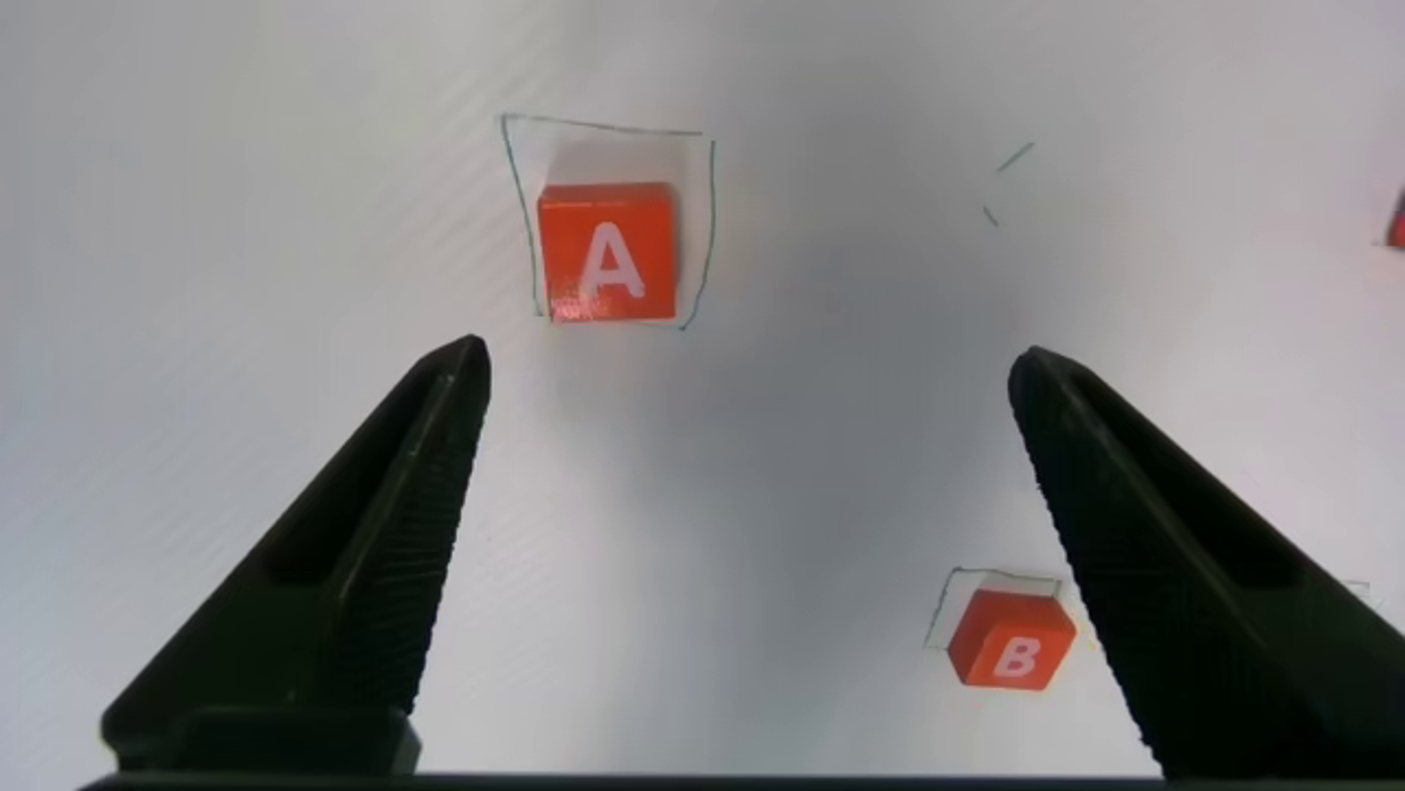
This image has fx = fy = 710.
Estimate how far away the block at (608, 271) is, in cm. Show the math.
Actual size ≈ 3.1 cm
Opposite edges: (606, 186), (610, 320)
Size in the image = √((610 − 606)² + (320 − 186)²) = 134 px
Distance from the camera = focal length × actual size ÷ size in the image = 710 × 3.1 ÷ 134 = 16.4 cm
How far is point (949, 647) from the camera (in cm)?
24.7
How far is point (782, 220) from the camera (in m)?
0.176
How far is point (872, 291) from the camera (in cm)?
18.5
